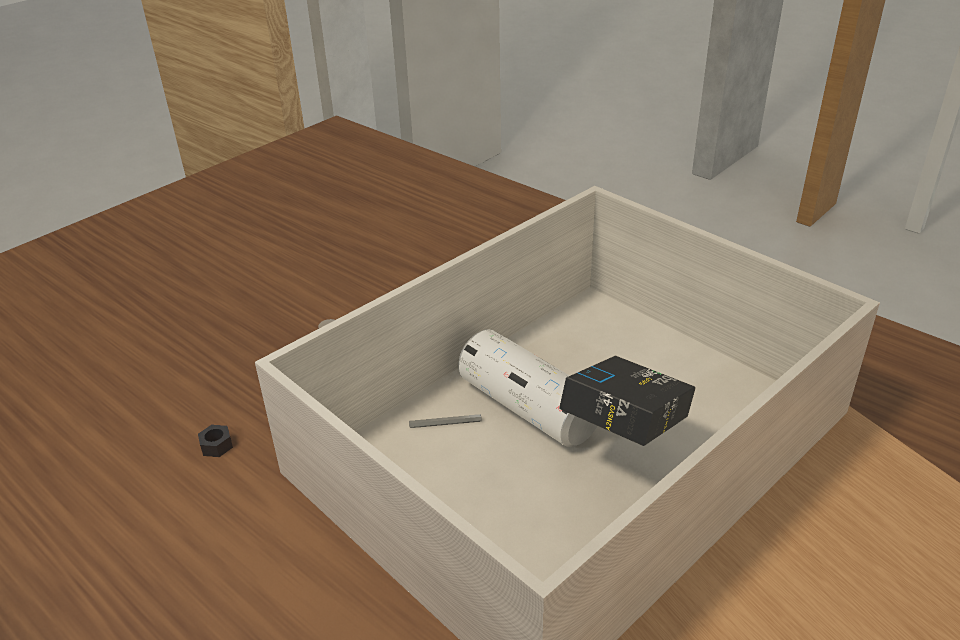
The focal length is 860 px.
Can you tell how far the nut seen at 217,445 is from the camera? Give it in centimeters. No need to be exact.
74 cm
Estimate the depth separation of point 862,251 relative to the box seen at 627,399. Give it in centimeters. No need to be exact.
154 cm
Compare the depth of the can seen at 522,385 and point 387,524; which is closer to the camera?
point 387,524
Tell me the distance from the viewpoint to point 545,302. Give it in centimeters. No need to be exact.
89 cm
